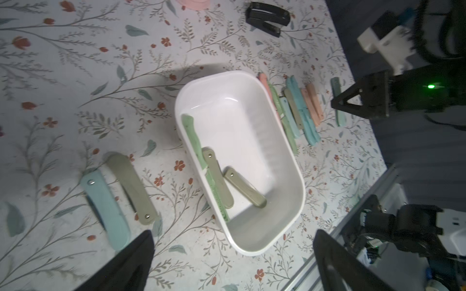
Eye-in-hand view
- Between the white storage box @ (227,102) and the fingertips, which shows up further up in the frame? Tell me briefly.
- In the frame, the white storage box @ (227,102) appears further up.
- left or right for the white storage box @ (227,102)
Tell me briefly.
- Left for the white storage box.
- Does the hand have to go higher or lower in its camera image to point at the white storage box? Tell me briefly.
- Up, as the camera sees it.
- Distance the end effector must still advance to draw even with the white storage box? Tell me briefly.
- 10.2in along the approach axis.
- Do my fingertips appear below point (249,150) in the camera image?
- Yes.
